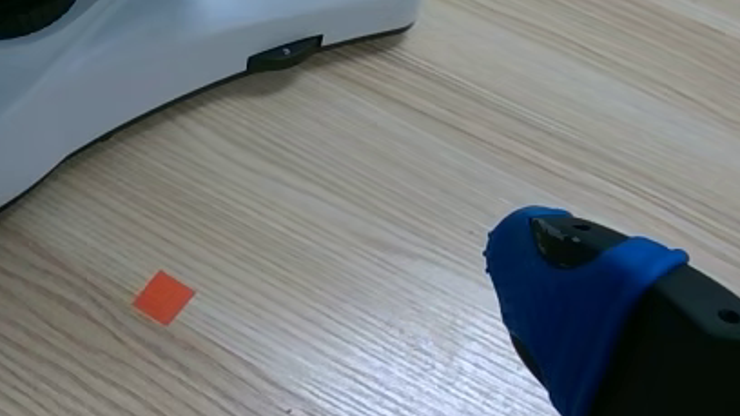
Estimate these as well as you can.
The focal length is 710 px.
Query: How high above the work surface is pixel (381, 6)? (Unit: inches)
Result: Its height is 1.1 in.
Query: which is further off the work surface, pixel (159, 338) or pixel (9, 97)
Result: Pixel (9, 97) is higher.
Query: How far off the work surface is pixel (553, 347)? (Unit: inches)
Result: Its height is 7.5 in.
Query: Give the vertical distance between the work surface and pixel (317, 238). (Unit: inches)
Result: It's 0.0 in up.
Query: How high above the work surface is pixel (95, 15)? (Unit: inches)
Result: It's 2.7 in up.
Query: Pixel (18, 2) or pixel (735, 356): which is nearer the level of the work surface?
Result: Pixel (18, 2) is lower.
